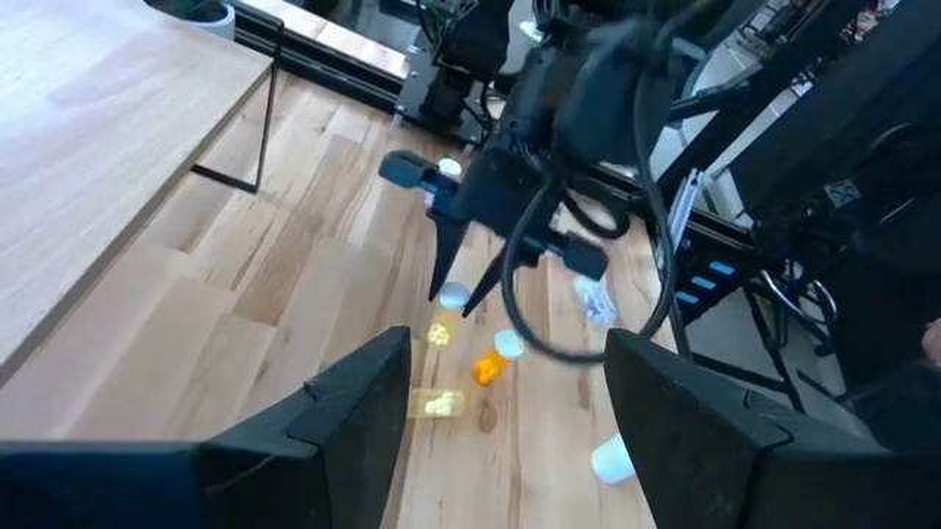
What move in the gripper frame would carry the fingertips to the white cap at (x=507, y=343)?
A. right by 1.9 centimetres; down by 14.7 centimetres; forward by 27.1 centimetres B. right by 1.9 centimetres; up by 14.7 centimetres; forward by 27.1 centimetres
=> A
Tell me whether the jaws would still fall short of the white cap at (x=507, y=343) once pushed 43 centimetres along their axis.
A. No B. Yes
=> A
